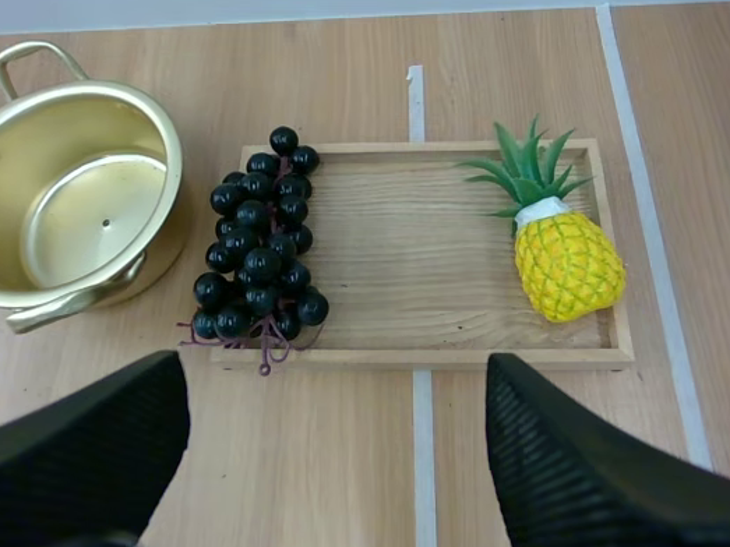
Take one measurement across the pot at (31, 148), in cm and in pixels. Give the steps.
Actual size ~ 16.2 cm
Opposite edges: (4, 308), (126, 85)
Size in pixels = sqrt((126 - 4)**2 + (308 - 85)**2) = 254 px
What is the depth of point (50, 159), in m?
0.406
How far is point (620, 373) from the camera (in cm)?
34.4
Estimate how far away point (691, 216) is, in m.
0.384
